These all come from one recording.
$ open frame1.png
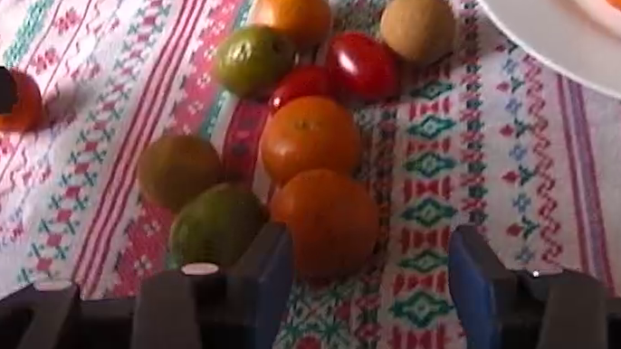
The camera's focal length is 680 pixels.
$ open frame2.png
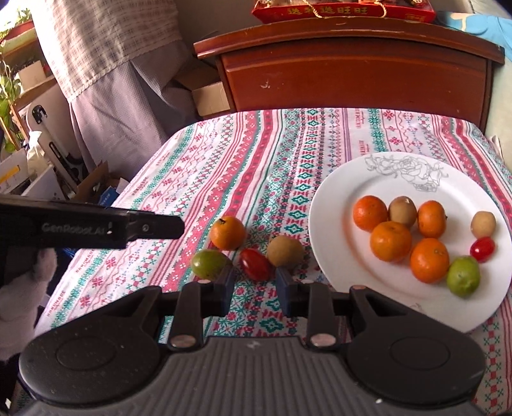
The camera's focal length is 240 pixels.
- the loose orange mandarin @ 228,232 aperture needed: 33 mm
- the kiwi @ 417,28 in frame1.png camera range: 249 mm
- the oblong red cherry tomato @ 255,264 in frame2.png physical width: 21 mm
